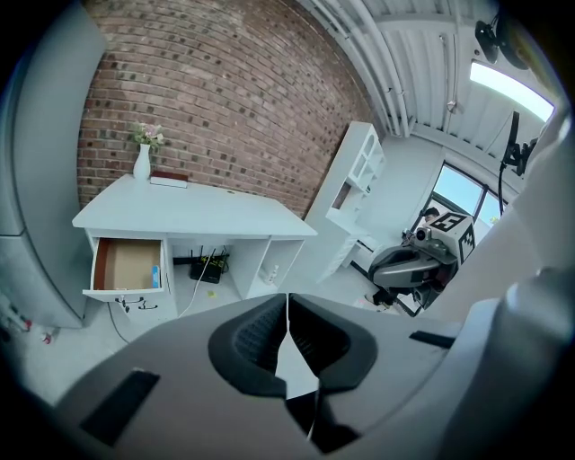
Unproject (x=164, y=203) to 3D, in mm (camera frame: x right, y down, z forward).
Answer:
(-585, -125, 505)

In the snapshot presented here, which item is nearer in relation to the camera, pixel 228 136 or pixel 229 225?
pixel 229 225

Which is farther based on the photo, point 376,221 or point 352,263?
point 352,263

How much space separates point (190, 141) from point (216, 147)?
200mm

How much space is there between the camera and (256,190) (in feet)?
4.155

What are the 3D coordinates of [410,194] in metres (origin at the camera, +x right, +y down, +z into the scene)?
(2.128, -0.624, 1.897)

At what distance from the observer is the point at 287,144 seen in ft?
3.912

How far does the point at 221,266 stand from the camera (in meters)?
1.275

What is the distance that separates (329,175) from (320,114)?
733 millimetres

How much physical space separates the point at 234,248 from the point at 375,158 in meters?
2.300

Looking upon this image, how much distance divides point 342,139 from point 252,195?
144.3 centimetres

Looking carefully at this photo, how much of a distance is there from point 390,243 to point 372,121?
7.056 ft

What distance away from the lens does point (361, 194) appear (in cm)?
207.1

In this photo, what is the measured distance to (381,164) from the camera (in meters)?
2.018

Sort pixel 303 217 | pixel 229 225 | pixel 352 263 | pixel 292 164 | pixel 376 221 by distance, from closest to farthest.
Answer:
1. pixel 229 225
2. pixel 292 164
3. pixel 303 217
4. pixel 376 221
5. pixel 352 263

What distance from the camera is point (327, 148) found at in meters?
1.515

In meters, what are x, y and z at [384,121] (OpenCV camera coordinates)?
(1.715, -1.942, 1.754)

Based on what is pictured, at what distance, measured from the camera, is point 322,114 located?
3.922 feet

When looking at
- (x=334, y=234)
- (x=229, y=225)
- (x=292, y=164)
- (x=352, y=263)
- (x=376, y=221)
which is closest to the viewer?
(x=229, y=225)

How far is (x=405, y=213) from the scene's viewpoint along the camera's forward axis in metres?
1.960

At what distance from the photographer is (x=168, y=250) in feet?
1.773

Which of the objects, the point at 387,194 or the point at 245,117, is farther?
the point at 387,194

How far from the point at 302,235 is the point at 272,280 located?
24.48 inches
